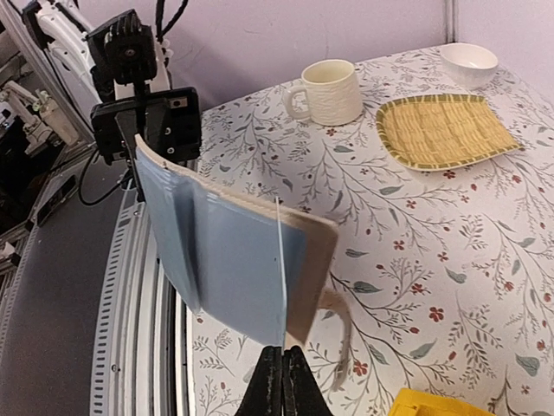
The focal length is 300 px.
Seen from the wrist camera, the white mug is offset from the fingertips by 81 millimeters to the right.
Ignoring sideways offset, the white mug is ahead of the fingertips along the tool axis by 403 millimeters.
To bring the jaws onto the white mug vertically in the wrist view, the gripper should travel 74 millimeters up.
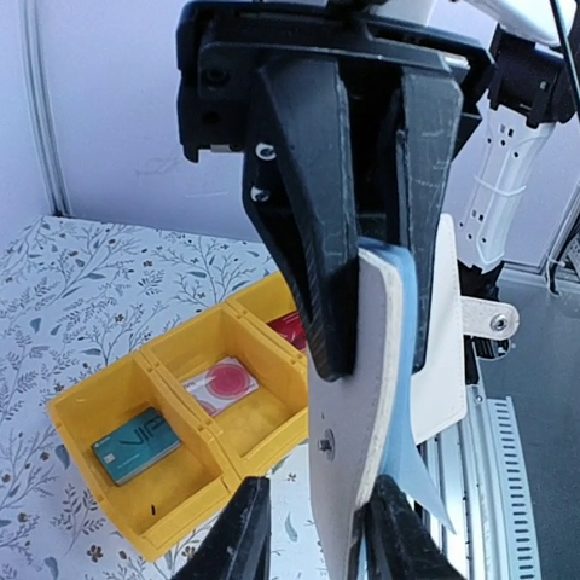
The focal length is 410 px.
Seen from the wrist camera, the teal credit card is offset from the fingertips by 180 millimeters to the left.
Ignoring sideways offset, the red circle at 227,380 is ahead of the fingertips along the tool axis by 310 millimeters.
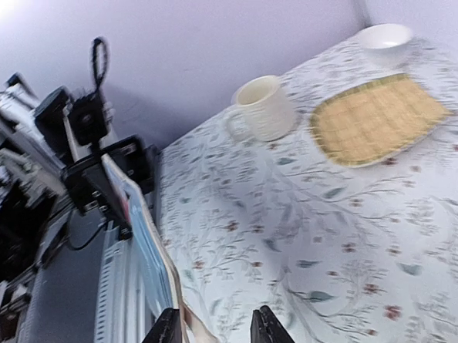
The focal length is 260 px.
Seen from the wrist camera, the mug is offset from the fingertips by 82 millimeters to the right.
Ignoring sideways offset, the mug is ahead of the fingertips along the tool axis by 373 millimeters.
